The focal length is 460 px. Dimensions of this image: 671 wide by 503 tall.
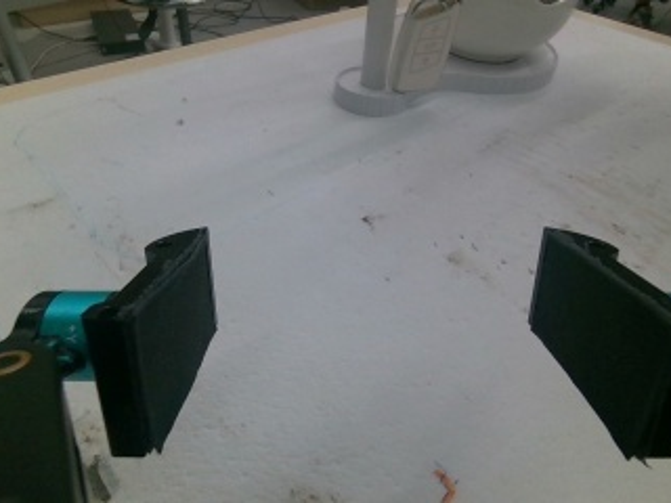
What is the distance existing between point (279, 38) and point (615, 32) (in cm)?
40.4

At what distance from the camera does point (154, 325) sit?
0.074 m

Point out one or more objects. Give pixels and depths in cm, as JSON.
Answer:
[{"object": "pale key fob", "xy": [424, 49], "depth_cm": 32.0}, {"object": "bowl", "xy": [508, 26], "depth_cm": 35.0}]

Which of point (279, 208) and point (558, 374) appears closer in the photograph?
point (558, 374)

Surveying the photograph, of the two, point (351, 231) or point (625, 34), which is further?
point (625, 34)

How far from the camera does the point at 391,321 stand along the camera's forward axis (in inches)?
8.00

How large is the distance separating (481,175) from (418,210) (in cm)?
6.2

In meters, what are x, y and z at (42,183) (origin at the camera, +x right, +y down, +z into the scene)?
(-0.167, -0.039, 0.257)

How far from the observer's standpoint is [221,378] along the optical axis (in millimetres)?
177

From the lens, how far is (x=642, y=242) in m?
0.256

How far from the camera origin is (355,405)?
6.81 inches

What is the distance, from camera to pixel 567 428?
6.78 inches

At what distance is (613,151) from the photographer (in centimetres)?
32.9

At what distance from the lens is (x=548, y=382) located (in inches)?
7.32

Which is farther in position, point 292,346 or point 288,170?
point 288,170

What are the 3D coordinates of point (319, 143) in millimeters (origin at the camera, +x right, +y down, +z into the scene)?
(-11, -73, 307)

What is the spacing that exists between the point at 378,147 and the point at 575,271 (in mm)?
232

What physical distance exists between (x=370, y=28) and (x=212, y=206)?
0.174m
